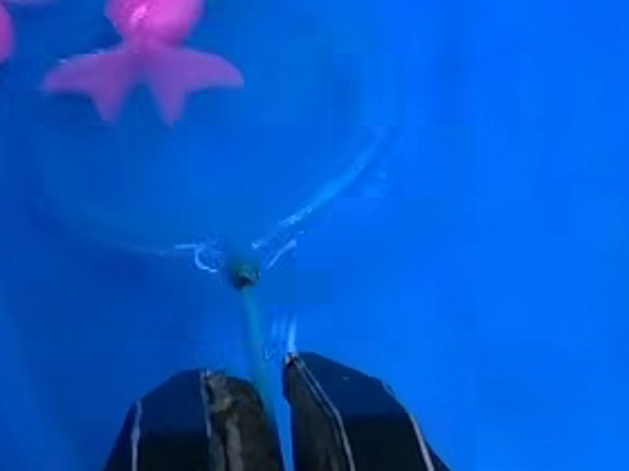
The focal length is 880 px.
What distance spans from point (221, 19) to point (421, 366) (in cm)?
8.1

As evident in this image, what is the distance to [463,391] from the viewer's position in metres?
0.155

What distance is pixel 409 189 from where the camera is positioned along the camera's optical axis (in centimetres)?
17.1

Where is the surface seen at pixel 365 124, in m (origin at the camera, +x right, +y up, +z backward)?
(0.009, 0.021, -0.174)

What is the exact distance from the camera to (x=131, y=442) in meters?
0.071

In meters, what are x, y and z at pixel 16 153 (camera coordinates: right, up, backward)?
(-0.056, 0.016, -0.161)

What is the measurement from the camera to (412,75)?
18.2 centimetres

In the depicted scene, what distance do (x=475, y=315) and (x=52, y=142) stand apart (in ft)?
0.276

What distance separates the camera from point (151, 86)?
16.9 cm

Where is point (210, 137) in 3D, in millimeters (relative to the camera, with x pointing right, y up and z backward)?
(-20, 18, -168)

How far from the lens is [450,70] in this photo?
0.184m

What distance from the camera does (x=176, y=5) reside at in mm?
171

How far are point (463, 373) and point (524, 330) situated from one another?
0.047 feet

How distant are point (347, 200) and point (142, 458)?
4.03 inches

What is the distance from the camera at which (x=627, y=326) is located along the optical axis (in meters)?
0.164

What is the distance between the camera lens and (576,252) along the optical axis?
170mm

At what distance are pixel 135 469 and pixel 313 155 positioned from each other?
0.108 m
